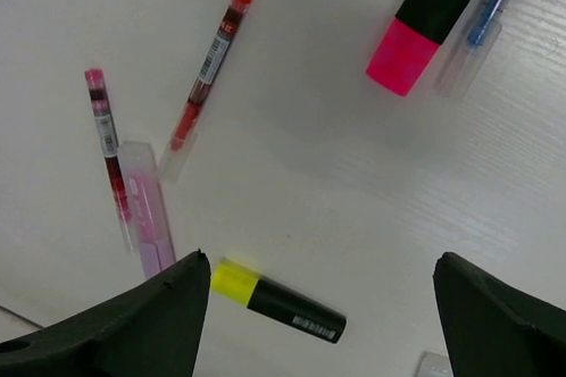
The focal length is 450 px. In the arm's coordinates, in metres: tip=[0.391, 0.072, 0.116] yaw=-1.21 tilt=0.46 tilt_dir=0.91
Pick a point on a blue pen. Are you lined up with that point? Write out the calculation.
Blue pen: at (474, 47)
Going straight down, the gripper lands at: (378, 132)
Gap right in the picture ≈ 0.047 m
Gap up in the picture ≈ 0.052 m
Picture right, in the arm's axes = (cos(yaw), sin(yaw)) = (cos(-1.21), sin(-1.21)) = (0.353, -0.936)
Picture up, in the arm's axes = (-sin(yaw), cos(yaw)) = (0.936, 0.353)
Move = gap right × picture right + gap up × picture up = 0.047 × (0.353, -0.936) + 0.052 × (0.936, 0.353) = (0.065, -0.026) m
Target = tip + move = (0.391, 0.072) + (0.065, -0.026) = (0.456, 0.046) m
Length of the move = √(0.065² + (-0.026)²) = 0.070 m
Lined up (within 0.02 m)? 0.070 ≥ 0.02, so no
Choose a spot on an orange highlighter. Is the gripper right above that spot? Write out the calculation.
Orange highlighter: at (433, 376)
Going straight down, the gripper lands at: (378, 132)
Gap right in the picture ≈ 0.052 m
Gap up in the picture ≈ -0.187 m
Picture right, in the arm's axes = (cos(yaw), sin(yaw)) = (cos(-1.21), sin(-1.21)) = (0.353, -0.936)
Picture up, in the arm's axes = (-sin(yaw), cos(yaw)) = (0.936, 0.353)
Move = gap right × picture right + gap up × picture up = 0.052 × (0.353, -0.936) + (-0.187) × (0.936, 0.353) = (-0.157, -0.115) m
Target = tip + move = (0.391, 0.072) + (-0.157, -0.115) = (0.234, -0.043) m
Length of the move = √((-0.157)² + (-0.115)²) = 0.195 m
Lined up (within 0.02 m)? 0.195 ≥ 0.02, so no
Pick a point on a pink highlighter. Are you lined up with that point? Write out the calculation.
Pink highlighter: at (135, 155)
Going straight down, the gripper lands at: (378, 132)
Gap right in the picture ≈ -0.164 m
Gap up in the picture ≈ -0.028 m
Picture right, in the arm's axes = (cos(yaw), sin(yaw)) = (cos(-1.21), sin(-1.21)) = (0.353, -0.936)
Picture up, in the arm's axes = (-sin(yaw), cos(yaw)) = (0.936, 0.353)
Move = gap right × picture right + gap up × picture up = -0.164 × (0.353, -0.936) + (-0.028) × (0.936, 0.353) = (-0.084, 0.144) m
Target = tip + move = (0.391, 0.072) + (-0.084, 0.144) = (0.307, 0.216) m
Length of the move = √((-0.084)² + 0.144²) = 0.167 m
Lined up (within 0.02 m)? 0.167 ≥ 0.02, so no
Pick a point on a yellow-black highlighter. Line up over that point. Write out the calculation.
Yellow-black highlighter: at (249, 288)
Going straight down, the gripper lands at: (378, 132)
Gap right in the picture ≈ -0.088 m
Gap up in the picture ≈ -0.125 m
Picture right, in the arm's axes = (cos(yaw), sin(yaw)) = (cos(-1.21), sin(-1.21)) = (0.353, -0.936)
Picture up, in the arm's axes = (-sin(yaw), cos(yaw)) = (0.936, 0.353)
Move = gap right × picture right + gap up × picture up = -0.088 × (0.353, -0.936) + (-0.125) × (0.936, 0.353) = (-0.148, 0.038) m
Target = tip + move = (0.391, 0.072) + (-0.148, 0.038) = (0.243, 0.110) m
Length of the move = √((-0.148)² + 0.038²) = 0.153 m
Lined up to begin with (within 0.02 m)? 0.153 ≥ 0.02, so no
